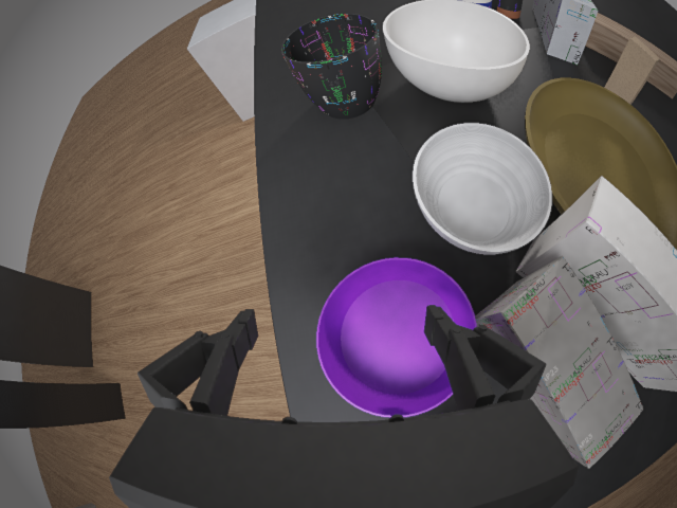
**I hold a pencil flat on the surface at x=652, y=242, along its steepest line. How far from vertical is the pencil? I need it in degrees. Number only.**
90

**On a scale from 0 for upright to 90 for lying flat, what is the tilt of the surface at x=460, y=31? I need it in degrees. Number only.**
24

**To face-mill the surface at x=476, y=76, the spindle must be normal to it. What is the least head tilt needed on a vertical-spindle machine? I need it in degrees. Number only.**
87

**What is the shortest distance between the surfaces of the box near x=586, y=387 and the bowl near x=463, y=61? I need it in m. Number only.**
0.16

